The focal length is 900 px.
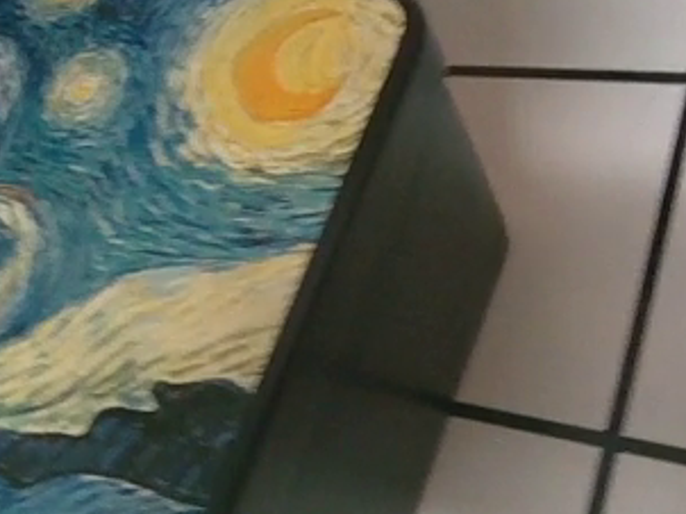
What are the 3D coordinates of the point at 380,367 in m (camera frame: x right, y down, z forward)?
(0.007, 0.022, 0.175)

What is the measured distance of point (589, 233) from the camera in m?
0.23

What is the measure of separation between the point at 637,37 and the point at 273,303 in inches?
6.03

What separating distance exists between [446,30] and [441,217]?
0.356 feet

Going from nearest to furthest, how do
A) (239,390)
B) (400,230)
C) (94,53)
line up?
1. (239,390)
2. (400,230)
3. (94,53)

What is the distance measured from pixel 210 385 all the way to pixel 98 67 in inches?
3.27

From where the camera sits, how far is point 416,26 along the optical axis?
0.17m

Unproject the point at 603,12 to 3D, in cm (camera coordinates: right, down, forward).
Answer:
(7.4, -6.9, 25.9)

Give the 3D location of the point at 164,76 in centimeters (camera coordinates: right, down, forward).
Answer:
(-3.6, -3.6, 18.4)

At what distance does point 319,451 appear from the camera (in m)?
0.16

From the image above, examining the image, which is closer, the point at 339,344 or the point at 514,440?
the point at 339,344

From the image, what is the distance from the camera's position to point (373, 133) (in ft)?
0.52

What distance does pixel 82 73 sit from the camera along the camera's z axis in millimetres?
195

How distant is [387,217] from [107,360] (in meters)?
0.06

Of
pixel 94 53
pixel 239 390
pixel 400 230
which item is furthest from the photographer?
pixel 94 53

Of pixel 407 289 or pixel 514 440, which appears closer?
pixel 407 289

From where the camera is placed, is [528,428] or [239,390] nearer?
[239,390]

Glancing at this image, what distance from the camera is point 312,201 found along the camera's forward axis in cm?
15.5

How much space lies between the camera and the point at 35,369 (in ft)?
0.53

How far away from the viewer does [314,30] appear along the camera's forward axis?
173 millimetres

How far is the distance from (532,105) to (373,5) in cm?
9.5

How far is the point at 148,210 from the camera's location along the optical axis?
6.65 inches
